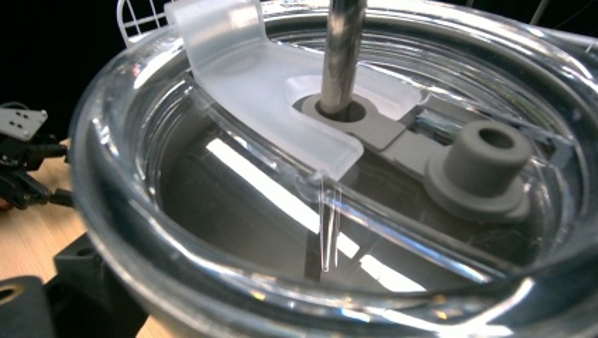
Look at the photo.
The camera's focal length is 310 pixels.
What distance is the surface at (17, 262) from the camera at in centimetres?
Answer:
37.3 cm
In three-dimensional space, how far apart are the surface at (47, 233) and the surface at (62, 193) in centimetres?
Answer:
5.6 cm
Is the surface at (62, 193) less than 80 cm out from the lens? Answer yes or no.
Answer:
yes
